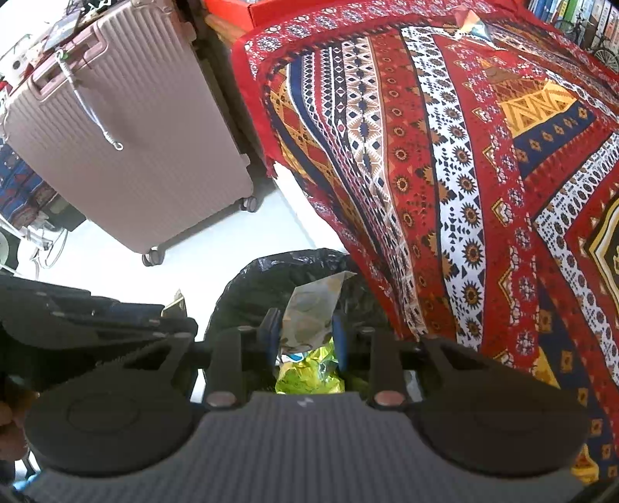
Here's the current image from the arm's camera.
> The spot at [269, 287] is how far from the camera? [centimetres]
47 centimetres
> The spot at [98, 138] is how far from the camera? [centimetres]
49 centimetres
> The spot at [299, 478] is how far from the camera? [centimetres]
4 centimetres
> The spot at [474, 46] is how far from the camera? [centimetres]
24 centimetres
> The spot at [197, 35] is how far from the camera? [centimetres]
48 centimetres
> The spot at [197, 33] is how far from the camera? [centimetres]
47 centimetres
